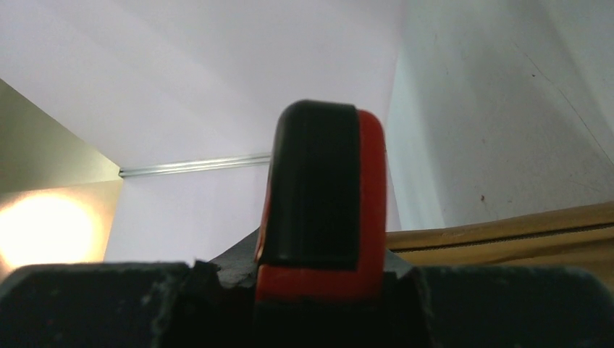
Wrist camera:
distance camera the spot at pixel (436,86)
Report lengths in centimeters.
49.3 cm
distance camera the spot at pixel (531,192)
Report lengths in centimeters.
27.7 cm
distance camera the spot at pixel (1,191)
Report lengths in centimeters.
128.5 cm
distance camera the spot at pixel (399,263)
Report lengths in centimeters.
8.0 cm
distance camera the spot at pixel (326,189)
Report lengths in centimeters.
6.6 cm
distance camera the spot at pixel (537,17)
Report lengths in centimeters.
25.0 cm
